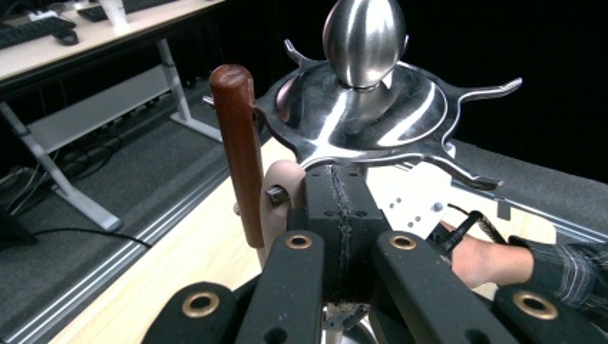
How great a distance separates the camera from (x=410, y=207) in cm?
24.2

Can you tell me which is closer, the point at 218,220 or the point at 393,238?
the point at 393,238

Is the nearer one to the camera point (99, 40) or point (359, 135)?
point (359, 135)

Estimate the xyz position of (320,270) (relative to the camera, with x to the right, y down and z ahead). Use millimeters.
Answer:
(3, 19, 62)

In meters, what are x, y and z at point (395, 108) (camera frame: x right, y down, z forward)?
(0.037, -0.026, 0.127)

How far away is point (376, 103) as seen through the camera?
0.129 metres

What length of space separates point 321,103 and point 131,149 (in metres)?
2.007

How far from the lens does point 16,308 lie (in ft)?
3.861

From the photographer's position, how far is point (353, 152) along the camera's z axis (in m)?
0.118

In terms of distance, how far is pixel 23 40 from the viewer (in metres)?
1.049

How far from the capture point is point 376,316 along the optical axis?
0.250ft

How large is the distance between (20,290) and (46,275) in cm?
8.8

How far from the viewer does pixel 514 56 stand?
111.8 centimetres

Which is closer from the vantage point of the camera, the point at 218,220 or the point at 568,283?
the point at 568,283

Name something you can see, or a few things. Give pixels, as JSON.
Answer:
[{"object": "brown-handled utensil", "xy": [240, 156]}]

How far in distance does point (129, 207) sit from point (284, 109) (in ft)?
5.380

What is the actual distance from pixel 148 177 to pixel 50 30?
790mm

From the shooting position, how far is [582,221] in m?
1.300
